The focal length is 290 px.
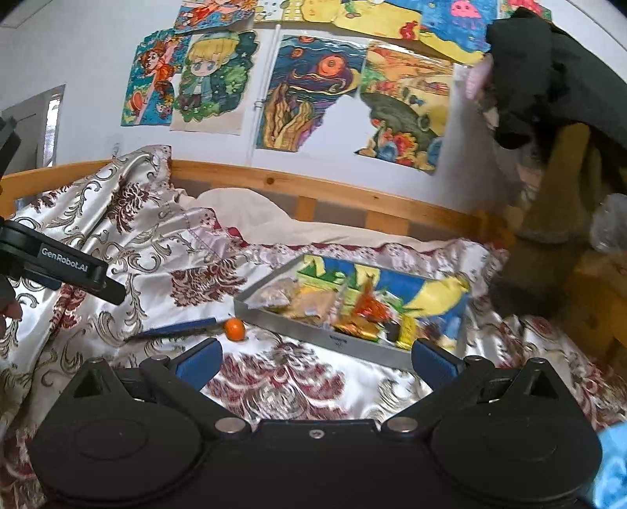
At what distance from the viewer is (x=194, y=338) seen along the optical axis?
1.252 feet

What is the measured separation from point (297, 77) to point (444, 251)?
0.632 metres

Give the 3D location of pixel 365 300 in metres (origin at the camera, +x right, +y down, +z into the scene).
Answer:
(0.074, 0.047, 0.447)

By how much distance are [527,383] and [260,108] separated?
2.910ft

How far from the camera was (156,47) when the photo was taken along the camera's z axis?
694mm

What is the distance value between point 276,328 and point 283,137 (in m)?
0.587

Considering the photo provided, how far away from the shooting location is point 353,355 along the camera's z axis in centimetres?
38.2

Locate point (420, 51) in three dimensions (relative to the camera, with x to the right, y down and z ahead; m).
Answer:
(0.303, -0.639, 0.640)

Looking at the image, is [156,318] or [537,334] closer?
[537,334]

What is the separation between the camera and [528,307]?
1.268 ft

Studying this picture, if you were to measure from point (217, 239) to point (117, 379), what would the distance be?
0.596m

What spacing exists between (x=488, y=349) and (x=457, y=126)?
0.641 metres

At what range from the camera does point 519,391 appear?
6.0cm

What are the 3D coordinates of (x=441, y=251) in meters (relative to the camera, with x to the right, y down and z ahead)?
(0.305, -0.047, 0.676)

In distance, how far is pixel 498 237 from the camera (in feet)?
2.286

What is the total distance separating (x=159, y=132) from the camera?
0.800 meters

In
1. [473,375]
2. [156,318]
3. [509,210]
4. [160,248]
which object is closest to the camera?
[473,375]

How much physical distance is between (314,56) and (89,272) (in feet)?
2.726

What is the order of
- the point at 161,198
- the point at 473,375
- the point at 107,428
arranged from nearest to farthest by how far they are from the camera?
1. the point at 107,428
2. the point at 473,375
3. the point at 161,198

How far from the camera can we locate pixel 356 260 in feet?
2.140

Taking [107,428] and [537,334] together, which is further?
[537,334]

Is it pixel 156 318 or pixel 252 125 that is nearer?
pixel 156 318

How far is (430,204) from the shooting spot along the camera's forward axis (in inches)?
29.12
